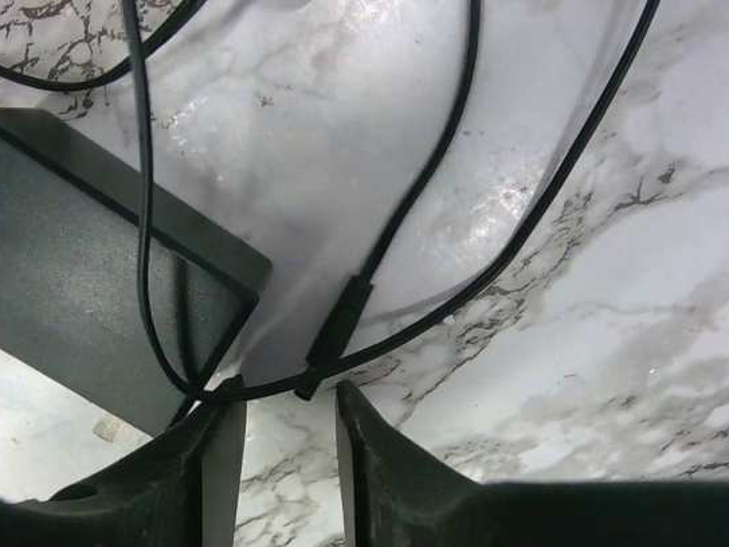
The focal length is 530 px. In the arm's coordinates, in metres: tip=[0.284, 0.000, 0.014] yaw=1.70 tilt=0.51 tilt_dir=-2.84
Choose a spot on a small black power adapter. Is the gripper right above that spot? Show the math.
Small black power adapter: at (18, 235)
Where the gripper would land: (290, 391)
Offset right in the image ≈ -0.051 m
Offset up in the image ≈ 0.051 m
Image right, in the arm's axes = (cos(yaw), sin(yaw)) = (cos(1.70), sin(1.70)) = (-0.129, 0.992)
Image up, in the arm's axes = (-sin(yaw), cos(yaw)) = (-0.992, -0.129)
Move = offset right × image right + offset up × image up = -0.051 × (-0.129, 0.992) + 0.051 × (-0.992, -0.129) = (-0.044, -0.057) m
New position = tip + move = (0.284, 0.000) + (-0.044, -0.057) = (0.240, -0.057) m
Length of the move = √((-0.044)² + (-0.057)²) = 0.072 m
Lined up (within 0.02 m)? 0.072 ≥ 0.02, so no
